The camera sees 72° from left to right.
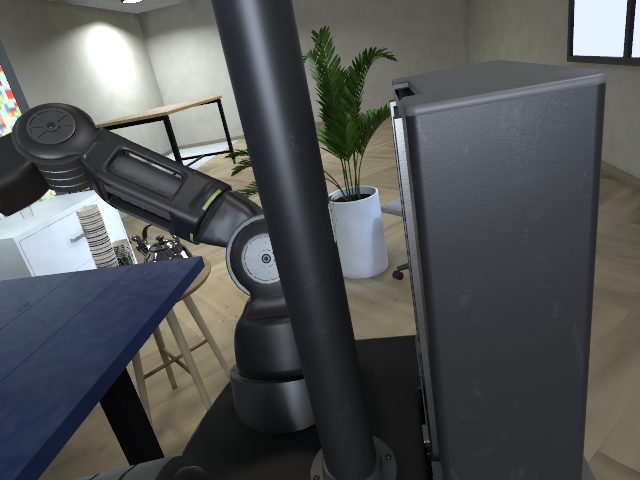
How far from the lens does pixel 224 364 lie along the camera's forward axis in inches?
77.19

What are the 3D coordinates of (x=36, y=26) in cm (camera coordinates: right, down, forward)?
(-401.4, -302.3, 619.7)

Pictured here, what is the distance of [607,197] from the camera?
3154mm

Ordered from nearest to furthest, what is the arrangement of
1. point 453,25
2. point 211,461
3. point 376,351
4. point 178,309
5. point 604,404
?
point 211,461
point 376,351
point 604,404
point 178,309
point 453,25

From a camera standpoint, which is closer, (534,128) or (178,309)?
(534,128)

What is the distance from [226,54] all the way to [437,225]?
176 mm

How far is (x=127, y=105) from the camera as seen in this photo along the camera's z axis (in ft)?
26.80

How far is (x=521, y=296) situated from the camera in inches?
9.47

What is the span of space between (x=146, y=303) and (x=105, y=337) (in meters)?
0.15

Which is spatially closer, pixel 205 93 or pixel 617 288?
pixel 617 288

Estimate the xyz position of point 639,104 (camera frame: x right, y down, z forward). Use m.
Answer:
(2.225, -0.944, 3.048)

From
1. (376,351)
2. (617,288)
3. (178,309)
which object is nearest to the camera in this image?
(376,351)

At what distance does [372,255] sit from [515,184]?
243.8cm

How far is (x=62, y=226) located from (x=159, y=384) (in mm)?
1222

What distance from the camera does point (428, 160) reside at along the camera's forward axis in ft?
0.71

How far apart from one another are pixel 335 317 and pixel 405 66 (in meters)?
9.19

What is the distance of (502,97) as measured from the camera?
0.660 feet

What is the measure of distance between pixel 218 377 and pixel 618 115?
3431 millimetres

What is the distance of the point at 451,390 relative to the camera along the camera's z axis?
27.2 cm

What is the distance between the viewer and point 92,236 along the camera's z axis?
156.1 cm

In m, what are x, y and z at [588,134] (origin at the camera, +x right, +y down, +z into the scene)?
(0.125, -0.049, 0.204)

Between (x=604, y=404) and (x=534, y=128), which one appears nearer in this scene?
(x=534, y=128)

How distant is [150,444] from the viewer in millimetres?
1337
